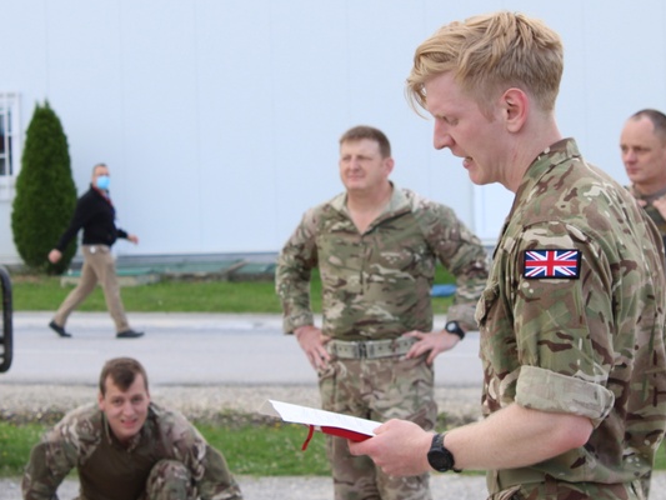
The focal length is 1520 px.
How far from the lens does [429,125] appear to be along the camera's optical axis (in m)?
24.3

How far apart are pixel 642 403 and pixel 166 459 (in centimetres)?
377

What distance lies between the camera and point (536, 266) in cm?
281

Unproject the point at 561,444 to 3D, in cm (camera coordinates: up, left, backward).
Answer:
(-36, -42, -279)

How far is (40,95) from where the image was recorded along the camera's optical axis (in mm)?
24578

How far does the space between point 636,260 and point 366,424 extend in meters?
0.63

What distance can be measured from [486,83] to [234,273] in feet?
67.8

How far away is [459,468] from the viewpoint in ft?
9.52

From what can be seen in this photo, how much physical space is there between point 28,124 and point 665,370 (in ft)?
71.8

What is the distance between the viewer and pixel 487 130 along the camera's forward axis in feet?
9.72

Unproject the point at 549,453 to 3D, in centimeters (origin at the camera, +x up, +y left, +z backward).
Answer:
(-37, -40, -281)

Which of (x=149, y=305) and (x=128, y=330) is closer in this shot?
(x=128, y=330)

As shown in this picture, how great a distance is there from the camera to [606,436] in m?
2.98

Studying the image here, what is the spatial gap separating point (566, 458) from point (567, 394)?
229 mm

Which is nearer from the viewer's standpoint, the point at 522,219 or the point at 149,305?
the point at 522,219

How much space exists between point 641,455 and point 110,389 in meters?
3.62

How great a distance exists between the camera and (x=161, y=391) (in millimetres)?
12751

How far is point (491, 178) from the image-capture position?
10.0 ft

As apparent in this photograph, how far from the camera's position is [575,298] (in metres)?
2.77

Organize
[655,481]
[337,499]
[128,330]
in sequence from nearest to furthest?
[337,499]
[655,481]
[128,330]

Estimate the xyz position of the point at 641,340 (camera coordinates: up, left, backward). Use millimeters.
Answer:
(-178, -608, -2998)

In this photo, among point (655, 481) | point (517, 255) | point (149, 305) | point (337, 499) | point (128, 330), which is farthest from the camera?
point (149, 305)

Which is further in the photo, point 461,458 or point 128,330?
point 128,330
